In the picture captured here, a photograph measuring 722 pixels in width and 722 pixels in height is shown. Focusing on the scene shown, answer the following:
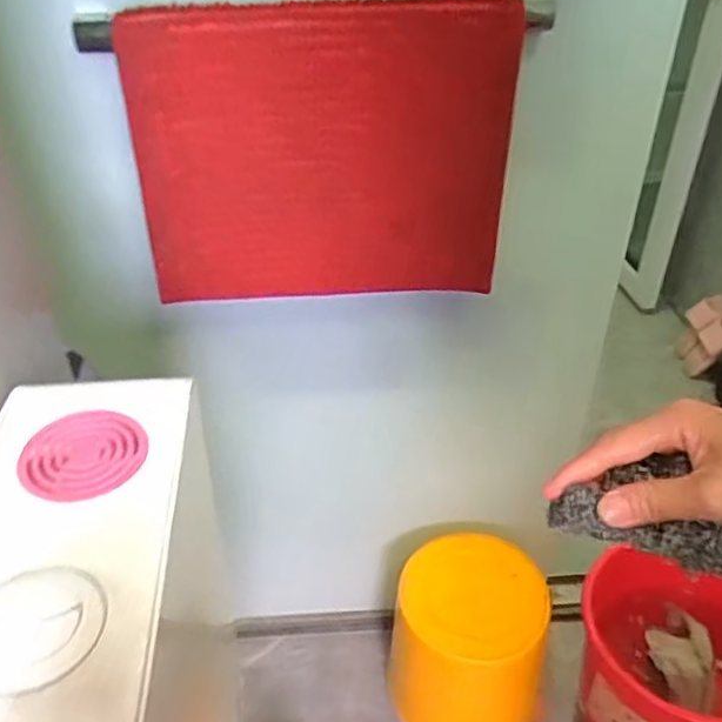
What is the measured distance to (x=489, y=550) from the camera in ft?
3.823

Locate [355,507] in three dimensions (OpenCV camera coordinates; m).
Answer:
(-0.010, 0.260, 1.288)

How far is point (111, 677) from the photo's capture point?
28.9 centimetres

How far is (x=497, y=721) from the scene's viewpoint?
3.975ft

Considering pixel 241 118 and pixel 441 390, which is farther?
pixel 441 390

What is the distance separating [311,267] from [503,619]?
0.605m

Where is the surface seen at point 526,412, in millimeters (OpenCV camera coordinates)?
(266, 83, 1182)

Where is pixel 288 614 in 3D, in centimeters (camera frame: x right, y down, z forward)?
(-13.8, 48.5, 138.3)

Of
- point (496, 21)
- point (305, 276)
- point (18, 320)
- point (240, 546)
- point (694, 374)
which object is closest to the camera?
point (18, 320)

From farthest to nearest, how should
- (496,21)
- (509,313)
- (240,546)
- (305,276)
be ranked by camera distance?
1. (240,546)
2. (509,313)
3. (305,276)
4. (496,21)

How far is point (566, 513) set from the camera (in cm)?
37.8

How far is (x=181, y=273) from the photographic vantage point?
0.852 m

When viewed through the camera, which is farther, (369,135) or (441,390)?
(441,390)

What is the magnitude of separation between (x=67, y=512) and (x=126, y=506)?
0.094ft

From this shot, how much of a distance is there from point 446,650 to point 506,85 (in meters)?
0.758

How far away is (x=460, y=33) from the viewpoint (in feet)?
2.308

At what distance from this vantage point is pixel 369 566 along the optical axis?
135.9cm

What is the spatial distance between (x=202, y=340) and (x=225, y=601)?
0.560 metres

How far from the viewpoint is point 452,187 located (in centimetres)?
85.5

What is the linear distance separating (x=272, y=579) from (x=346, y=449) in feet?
1.037

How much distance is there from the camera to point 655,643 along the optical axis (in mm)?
1173

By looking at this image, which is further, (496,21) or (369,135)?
(369,135)

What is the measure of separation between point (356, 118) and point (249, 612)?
0.960m
